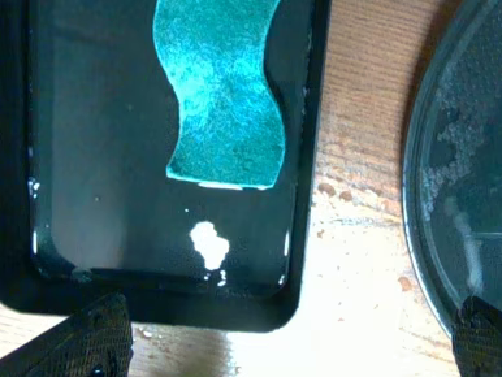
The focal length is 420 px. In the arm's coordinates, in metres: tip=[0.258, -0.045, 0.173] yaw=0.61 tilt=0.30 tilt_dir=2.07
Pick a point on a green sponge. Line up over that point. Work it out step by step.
Green sponge: pixel (213, 14)
Going straight down, the gripper lands at: (282, 176)
Offset right in the image ~ -0.038 m
Offset up in the image ~ 0.095 m
Image right, in the arm's axes = (cos(yaw), sin(yaw)) = (cos(0.61), sin(0.61)) = (0.820, 0.573)
Image up, in the arm's axes = (-sin(yaw), cos(yaw)) = (-0.573, 0.820)
Move = offset right * image right + offset up * image up = -0.038 * (0.820, 0.573) + 0.095 * (-0.573, 0.820) = (-0.086, 0.056) m
Target = tip + move = (0.258, -0.045) + (-0.086, 0.056) = (0.172, 0.011) m
Length of the move = sqrt((-0.086)**2 + 0.056**2) = 0.103 m
Lined up before the move (within 0.02 m)? 0.103 >= 0.02, so no
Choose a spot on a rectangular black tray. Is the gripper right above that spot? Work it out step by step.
Rectangular black tray: pixel (91, 220)
Going straight down, the gripper lands at: (282, 176)
Offset right in the image ~ -0.126 m
Offset up in the image ~ -0.030 m
Image right, in the arm's axes = (cos(yaw), sin(yaw)) = (cos(0.61), sin(0.61)) = (0.820, 0.573)
Image up, in the arm's axes = (-sin(yaw), cos(yaw)) = (-0.573, 0.820)
Move = offset right * image right + offset up * image up = -0.126 * (0.820, 0.573) + (-0.030) * (-0.573, 0.820) = (-0.086, -0.097) m
Target = tip + move = (0.258, -0.045) + (-0.086, -0.097) = (0.172, -0.142) m
Length of the move = sqrt((-0.086)**2 + (-0.097)**2) = 0.130 m
Lined up (within 0.02 m)? 0.130 >= 0.02, so no
